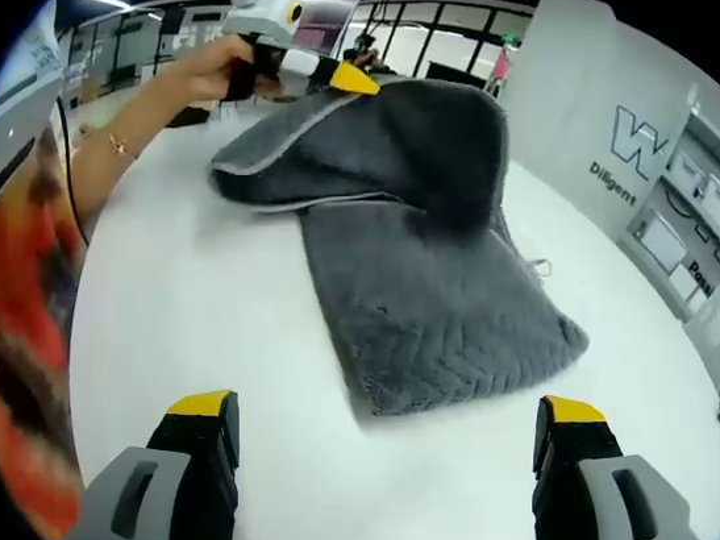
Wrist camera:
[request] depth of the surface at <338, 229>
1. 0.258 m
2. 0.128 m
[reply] 1
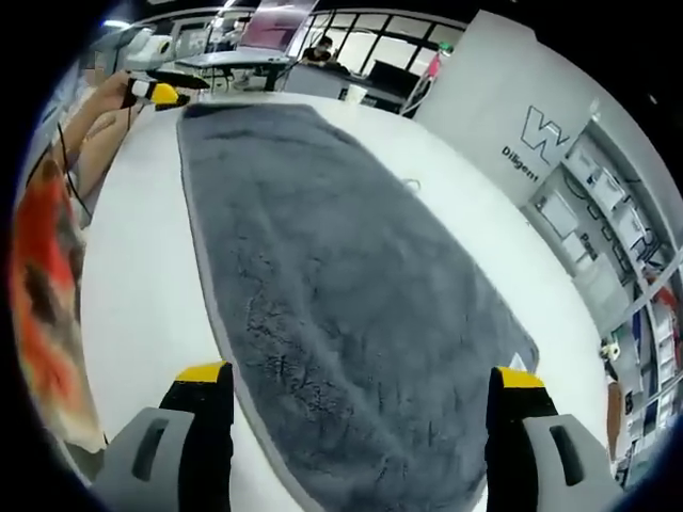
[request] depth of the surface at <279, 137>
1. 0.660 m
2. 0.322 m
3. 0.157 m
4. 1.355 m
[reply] 2
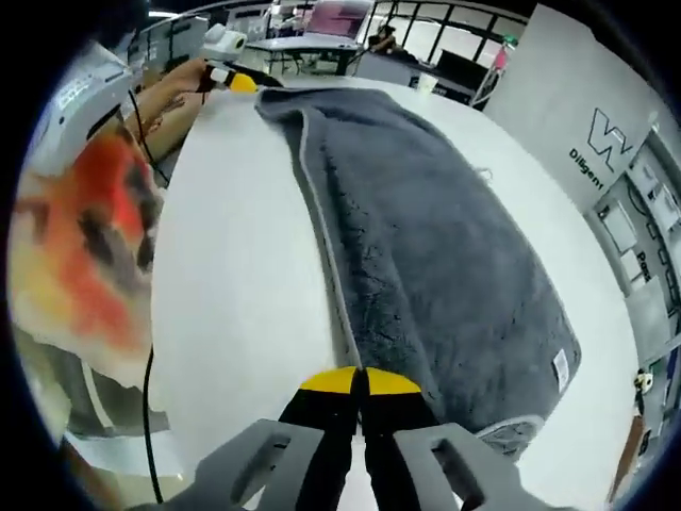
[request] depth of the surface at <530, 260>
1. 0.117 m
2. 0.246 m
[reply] 2
